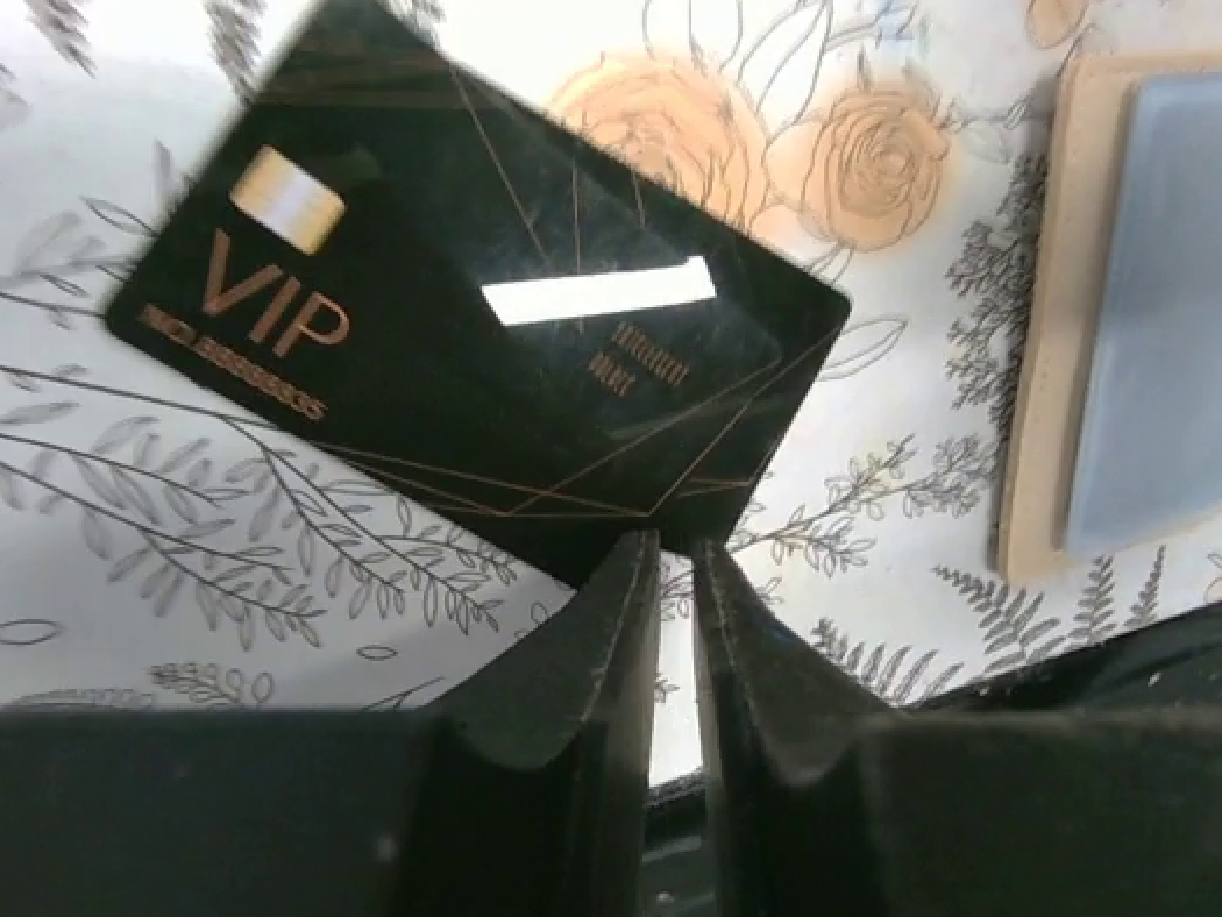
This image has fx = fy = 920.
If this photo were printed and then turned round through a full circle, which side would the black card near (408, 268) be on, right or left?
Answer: Left
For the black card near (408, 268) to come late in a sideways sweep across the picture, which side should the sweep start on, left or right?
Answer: Right
